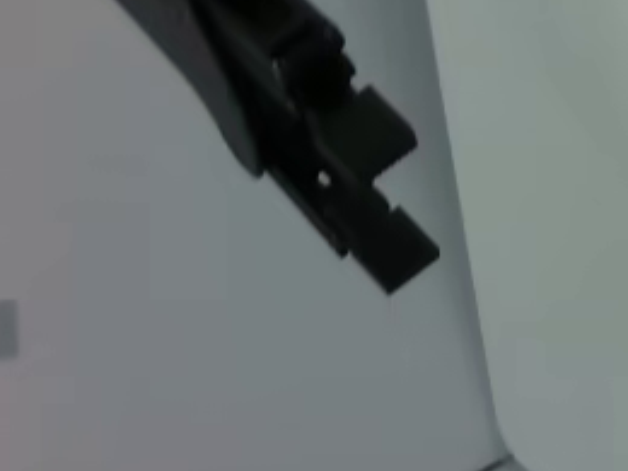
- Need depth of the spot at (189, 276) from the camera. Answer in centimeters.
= 82.0
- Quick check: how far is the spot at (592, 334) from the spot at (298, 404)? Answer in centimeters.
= 17.9
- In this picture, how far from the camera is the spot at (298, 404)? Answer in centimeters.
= 85.7
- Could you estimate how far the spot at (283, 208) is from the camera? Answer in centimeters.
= 83.7
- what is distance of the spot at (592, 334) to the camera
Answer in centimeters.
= 79.0
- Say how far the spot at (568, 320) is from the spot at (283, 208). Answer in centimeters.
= 17.2
